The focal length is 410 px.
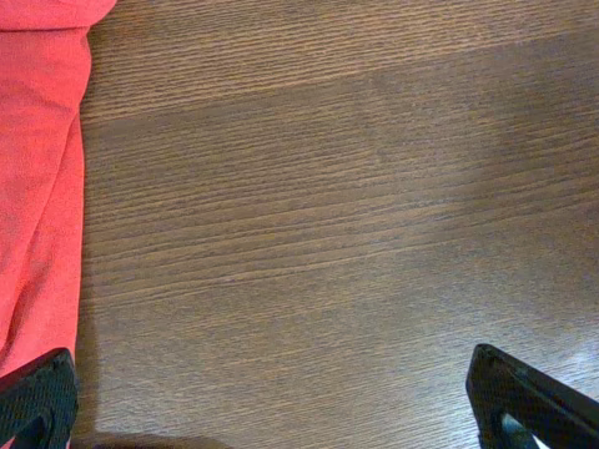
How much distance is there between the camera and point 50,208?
0.670ft

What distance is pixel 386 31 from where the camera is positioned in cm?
23.2

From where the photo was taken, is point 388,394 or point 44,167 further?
point 388,394

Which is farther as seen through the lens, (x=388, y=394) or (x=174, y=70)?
(x=388, y=394)

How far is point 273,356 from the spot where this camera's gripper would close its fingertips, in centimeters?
14.4

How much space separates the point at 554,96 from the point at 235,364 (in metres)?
0.24

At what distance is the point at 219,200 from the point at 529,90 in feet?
0.63

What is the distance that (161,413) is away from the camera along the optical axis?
0.744 ft

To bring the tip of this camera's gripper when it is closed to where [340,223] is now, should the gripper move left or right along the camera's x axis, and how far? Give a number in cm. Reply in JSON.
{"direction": "right", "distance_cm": 2.9}

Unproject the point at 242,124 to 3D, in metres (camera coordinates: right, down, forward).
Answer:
(-0.032, -0.056, 0.225)

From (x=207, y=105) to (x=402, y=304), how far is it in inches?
6.26

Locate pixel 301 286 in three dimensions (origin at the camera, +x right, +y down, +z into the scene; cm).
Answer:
(0.1, 3.5, 23.2)

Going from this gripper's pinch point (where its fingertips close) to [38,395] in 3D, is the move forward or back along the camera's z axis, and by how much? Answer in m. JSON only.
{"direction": "back", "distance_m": 0.018}

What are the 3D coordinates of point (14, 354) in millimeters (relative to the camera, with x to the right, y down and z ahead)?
(-144, 66, 195)

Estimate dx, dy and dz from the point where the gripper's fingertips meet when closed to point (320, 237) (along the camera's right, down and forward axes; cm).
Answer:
(1.8, -2.6, 13.7)

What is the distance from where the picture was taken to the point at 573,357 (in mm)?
252

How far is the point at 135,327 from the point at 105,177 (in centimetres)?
8.6

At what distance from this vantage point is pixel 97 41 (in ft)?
0.71

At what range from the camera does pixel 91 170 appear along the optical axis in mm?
217

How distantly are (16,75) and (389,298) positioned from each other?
9.14 inches

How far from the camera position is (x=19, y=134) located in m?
0.20

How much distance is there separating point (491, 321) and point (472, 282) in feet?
0.09

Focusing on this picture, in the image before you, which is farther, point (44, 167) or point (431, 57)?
point (431, 57)

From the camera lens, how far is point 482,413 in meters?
0.09

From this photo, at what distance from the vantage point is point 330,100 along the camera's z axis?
230 mm
